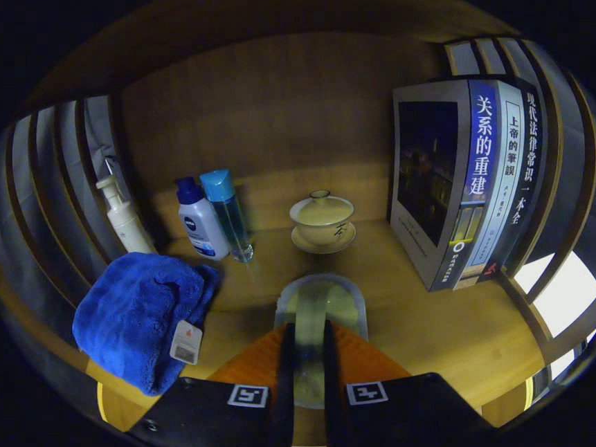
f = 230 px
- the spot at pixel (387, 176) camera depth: 34.1 centimetres.
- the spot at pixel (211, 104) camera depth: 28.8 centimetres.
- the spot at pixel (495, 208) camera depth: 14.9 centimetres.
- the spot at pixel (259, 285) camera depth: 28.1 centimetres.
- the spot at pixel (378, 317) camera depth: 20.6 centimetres.
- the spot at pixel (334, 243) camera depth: 30.8 centimetres.
